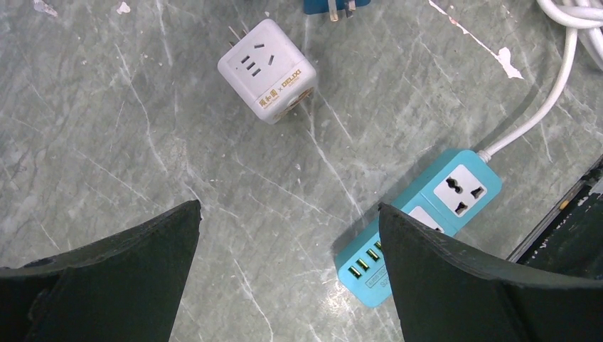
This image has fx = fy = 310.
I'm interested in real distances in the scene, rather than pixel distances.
Euclidean distance point (213, 85) to point (36, 102) ... 0.177 m.
point (502, 214) depth (from camera) ... 0.289 m.
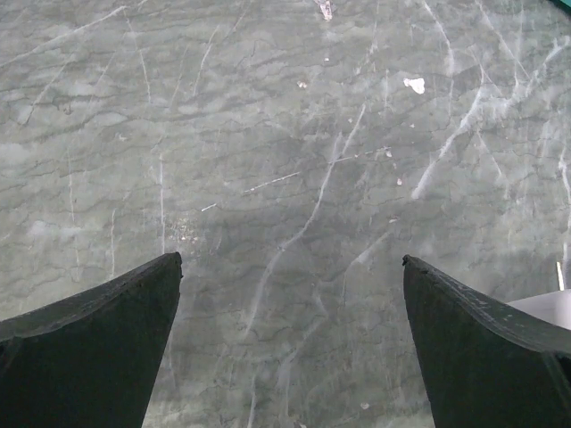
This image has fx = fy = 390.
Euclidean distance point (169, 114) to point (286, 190) ... 0.074 m.
point (169, 114) depth (from camera) ... 0.204 m.
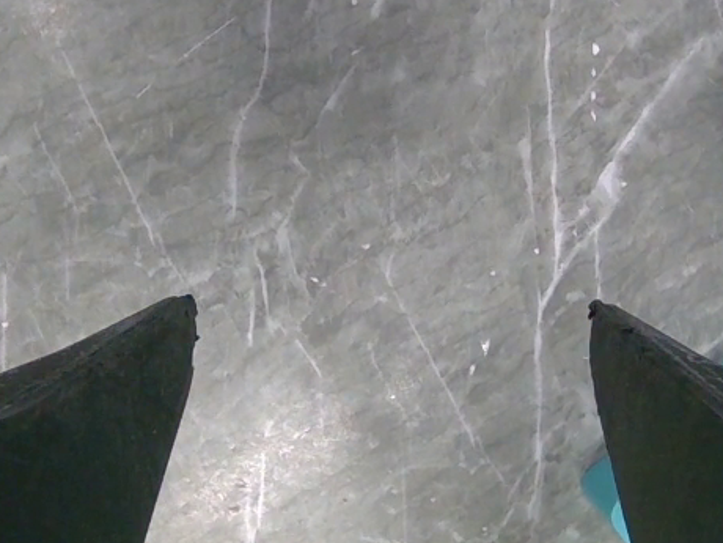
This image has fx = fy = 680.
Euclidean distance point (146, 513) to point (566, 117) ... 0.244 m.
point (153, 112) depth (from camera) ... 0.284 m.
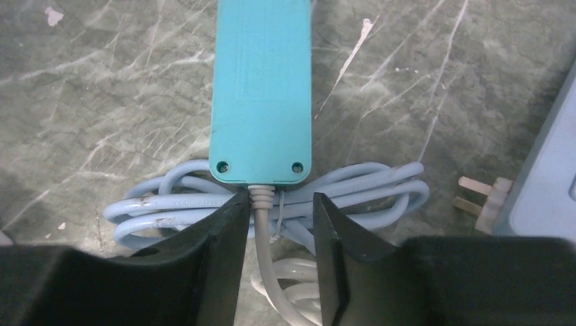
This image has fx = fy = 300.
Euclidean distance point (535, 179) to point (249, 276) ... 0.167 m.
point (209, 276) depth (from camera) ... 0.076 m.
